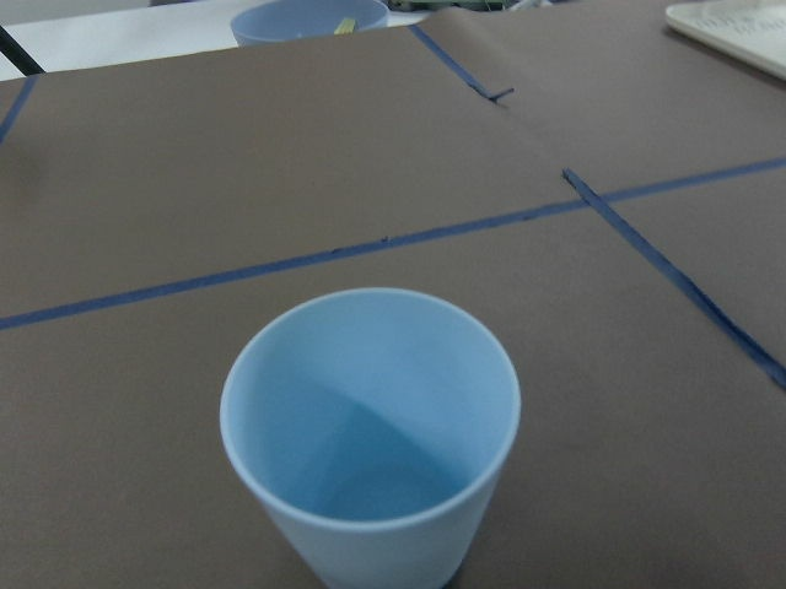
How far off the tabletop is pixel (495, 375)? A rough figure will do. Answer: It's 70 millimeters up.
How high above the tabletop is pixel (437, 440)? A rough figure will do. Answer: Its height is 27 millimeters.
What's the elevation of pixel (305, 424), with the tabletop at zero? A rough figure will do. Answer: It's 38 millimeters up.
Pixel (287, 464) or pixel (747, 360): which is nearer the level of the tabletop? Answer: It's pixel (747, 360).
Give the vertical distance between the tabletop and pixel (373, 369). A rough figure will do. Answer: It's 50 millimeters up.
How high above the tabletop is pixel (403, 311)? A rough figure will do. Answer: Its height is 76 millimeters.
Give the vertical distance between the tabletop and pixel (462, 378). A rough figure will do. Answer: Its height is 59 millimeters.
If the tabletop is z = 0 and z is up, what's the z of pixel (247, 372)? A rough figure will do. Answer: Its height is 69 millimeters.
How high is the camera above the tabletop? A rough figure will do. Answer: It's 201 millimeters up.
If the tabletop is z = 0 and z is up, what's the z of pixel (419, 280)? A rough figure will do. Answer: Its height is 0 millimeters.
